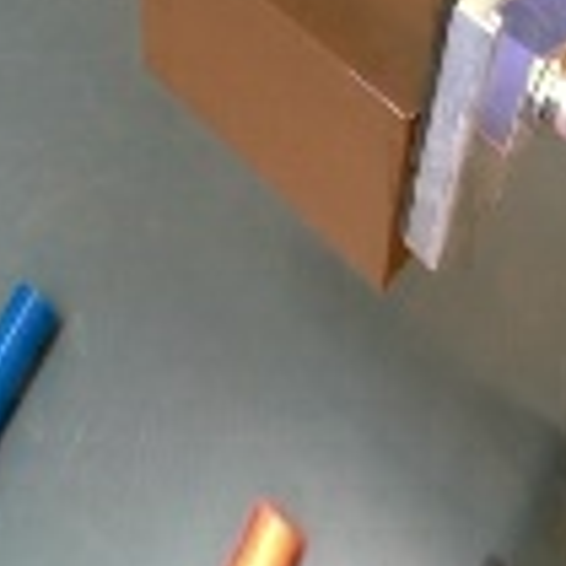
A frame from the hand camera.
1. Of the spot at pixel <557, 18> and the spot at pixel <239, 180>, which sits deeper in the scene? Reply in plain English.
Comparing how far the spot at pixel <557, 18> and the spot at pixel <239, 180> are from the camera, the farther is the spot at pixel <239, 180>.
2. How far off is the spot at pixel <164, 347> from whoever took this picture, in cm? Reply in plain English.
The distance from the camera to the spot at pixel <164, 347> comes out to 28.1 centimetres.
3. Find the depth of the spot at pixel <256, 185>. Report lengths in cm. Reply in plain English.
The range from the camera to the spot at pixel <256, 185> is 29.4 centimetres.
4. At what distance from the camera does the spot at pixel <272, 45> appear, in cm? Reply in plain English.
The depth of the spot at pixel <272, 45> is 14.1 centimetres.
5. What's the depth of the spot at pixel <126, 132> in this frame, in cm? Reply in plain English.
The spot at pixel <126, 132> is at a depth of 31.0 centimetres.
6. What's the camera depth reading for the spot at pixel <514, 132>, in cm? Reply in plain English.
Relative to the camera, the spot at pixel <514, 132> sits at a depth of 11.6 centimetres.
